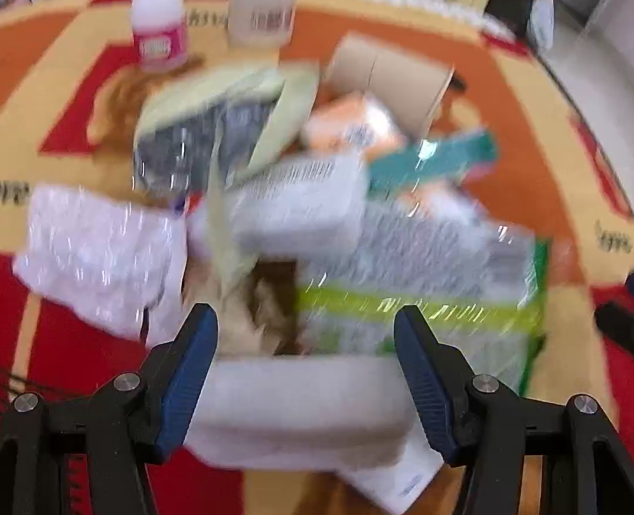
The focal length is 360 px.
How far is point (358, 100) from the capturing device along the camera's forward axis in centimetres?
20.1

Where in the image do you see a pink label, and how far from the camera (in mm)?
[160, 48], 254 mm

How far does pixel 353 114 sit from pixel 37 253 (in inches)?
8.06

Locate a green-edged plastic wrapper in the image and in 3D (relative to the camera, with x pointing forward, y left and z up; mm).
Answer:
(428, 289), at (155, -49, -15)

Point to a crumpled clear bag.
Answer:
(98, 254)

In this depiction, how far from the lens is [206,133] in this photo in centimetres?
14.8

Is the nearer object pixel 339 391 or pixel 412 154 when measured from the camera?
pixel 339 391

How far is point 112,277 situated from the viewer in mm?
163

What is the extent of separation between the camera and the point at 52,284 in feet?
0.560

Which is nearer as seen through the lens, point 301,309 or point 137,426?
point 137,426

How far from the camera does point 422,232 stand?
0.537ft

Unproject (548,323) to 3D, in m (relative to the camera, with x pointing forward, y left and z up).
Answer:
(0.216, -0.163, -0.050)

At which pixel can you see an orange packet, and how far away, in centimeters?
(352, 130), 18.8 centimeters

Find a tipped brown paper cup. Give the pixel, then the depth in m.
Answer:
[393,77], 0.230 m

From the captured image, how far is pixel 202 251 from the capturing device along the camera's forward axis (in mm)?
165

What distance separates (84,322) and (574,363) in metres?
0.318

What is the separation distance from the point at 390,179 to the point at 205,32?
0.901ft

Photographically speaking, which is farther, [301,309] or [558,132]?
[558,132]

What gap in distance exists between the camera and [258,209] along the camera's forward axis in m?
0.155

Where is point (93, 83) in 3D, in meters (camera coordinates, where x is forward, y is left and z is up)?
(0.255, 0.203, 0.154)

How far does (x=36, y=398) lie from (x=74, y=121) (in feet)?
0.852

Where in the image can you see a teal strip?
(434, 162)

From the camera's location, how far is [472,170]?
189mm
